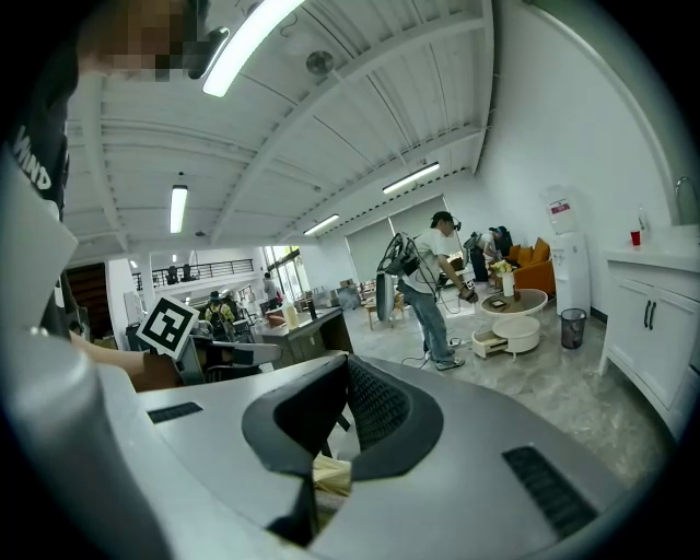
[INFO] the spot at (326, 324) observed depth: 75.8 in
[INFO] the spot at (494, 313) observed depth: 41.4 in
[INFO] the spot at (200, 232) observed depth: 92.4 in
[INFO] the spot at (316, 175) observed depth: 100.9 in
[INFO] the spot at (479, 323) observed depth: 68.6 in
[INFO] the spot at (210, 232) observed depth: 117.5 in
